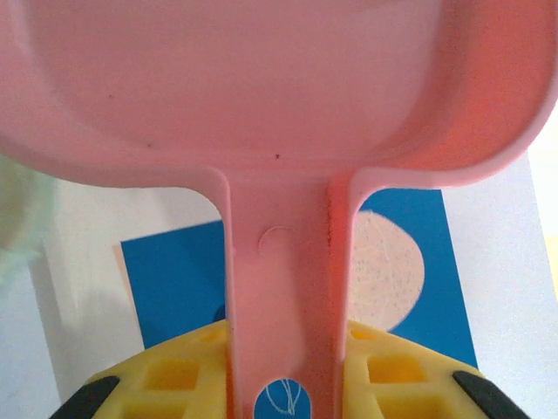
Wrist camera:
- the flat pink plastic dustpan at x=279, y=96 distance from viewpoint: 10.2 centimetres
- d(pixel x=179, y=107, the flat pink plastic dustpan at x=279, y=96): 2.9 centimetres
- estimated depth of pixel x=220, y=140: 9.7 centimetres
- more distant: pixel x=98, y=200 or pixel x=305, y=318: pixel x=98, y=200
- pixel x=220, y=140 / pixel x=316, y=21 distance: 4.8 centimetres
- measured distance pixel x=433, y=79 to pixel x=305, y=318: 8.6 centimetres
